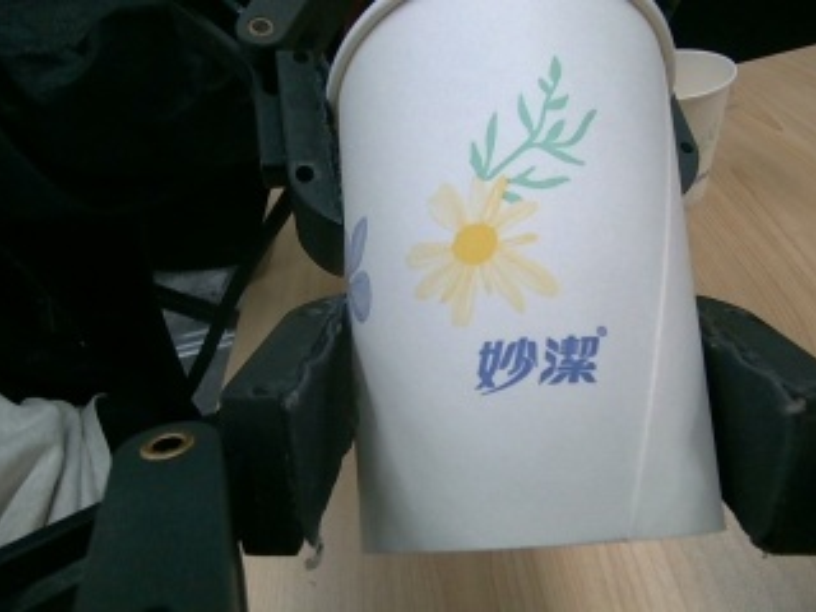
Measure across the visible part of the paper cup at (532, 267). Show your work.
Physical size: about 5.0 cm
Opposite edges: (351, 282), (687, 256)
Size in the image = sqrt((687 - 351)^2 + (282 - 256)^2) = 337 px
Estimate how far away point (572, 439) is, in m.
0.068
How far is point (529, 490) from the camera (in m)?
0.067
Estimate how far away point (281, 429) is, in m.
0.064
